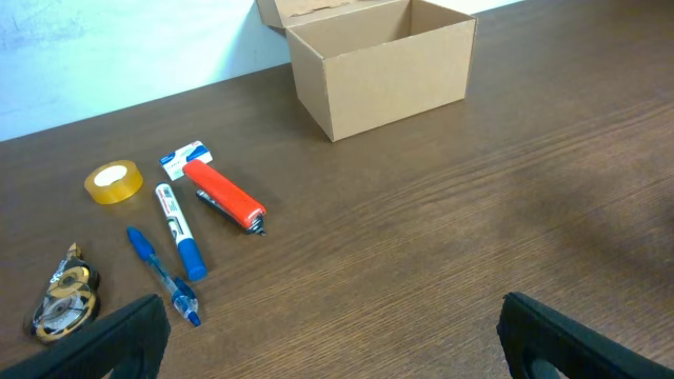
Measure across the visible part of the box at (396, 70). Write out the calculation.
Physical size ≈ 22.0 cm
Edge pixels: (293, 70), (469, 70)
Size in pixels = 469 − 293 = 176 px
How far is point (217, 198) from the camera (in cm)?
31.0
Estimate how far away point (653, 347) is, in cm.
21.1
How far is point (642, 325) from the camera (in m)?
0.221
